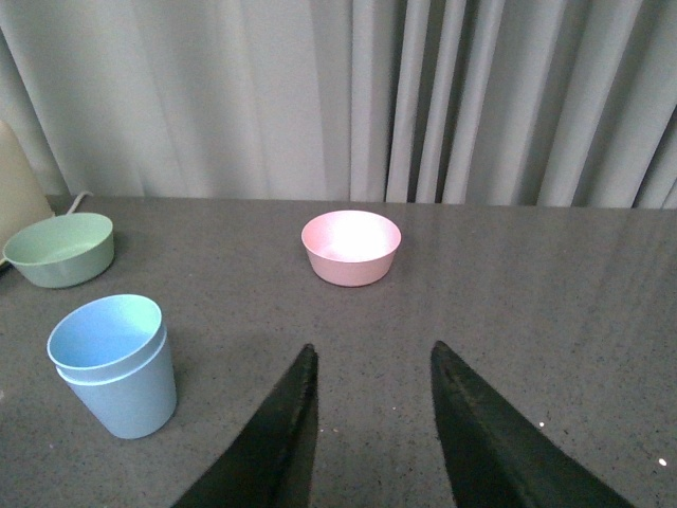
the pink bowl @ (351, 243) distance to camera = 22.0 inches.
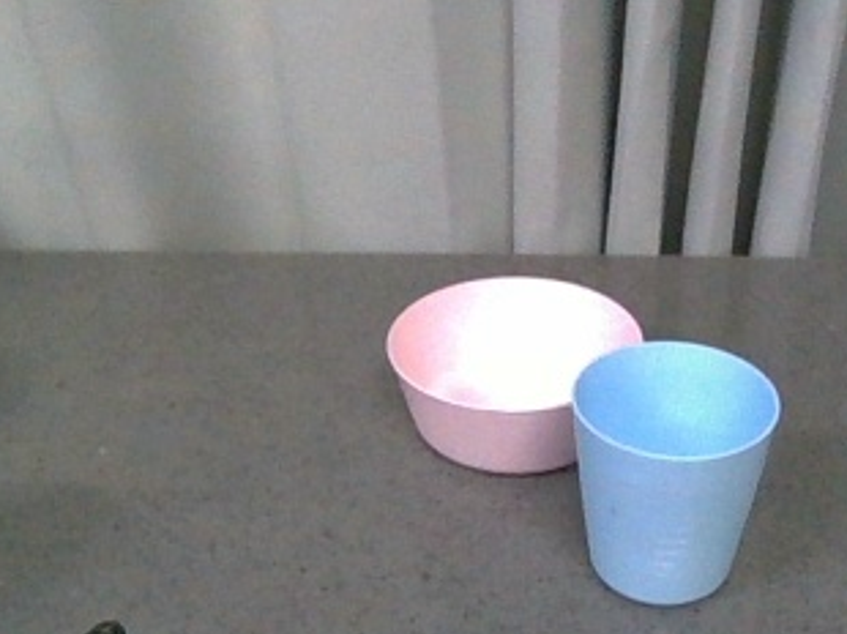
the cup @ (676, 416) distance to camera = 17.3 inches.
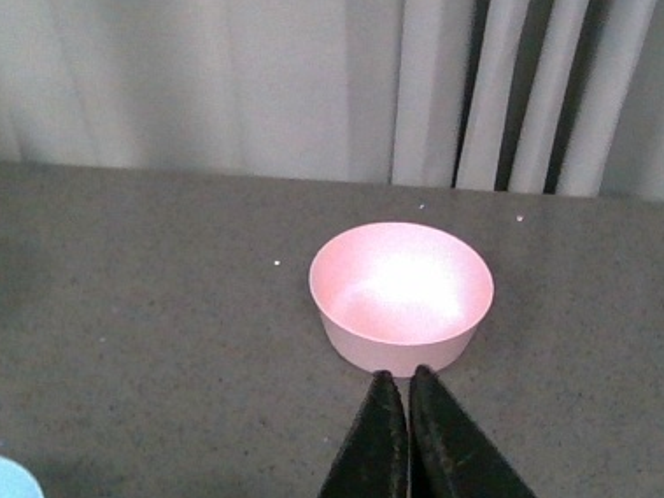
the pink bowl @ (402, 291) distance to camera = 19.8 inches.
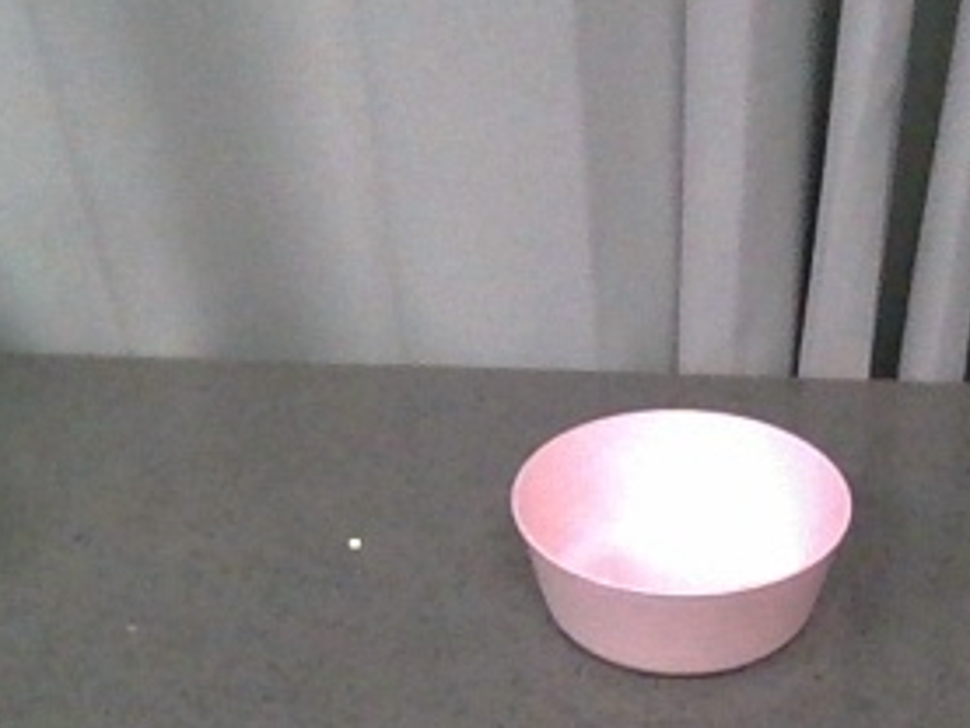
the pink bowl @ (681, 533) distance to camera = 21.3 inches.
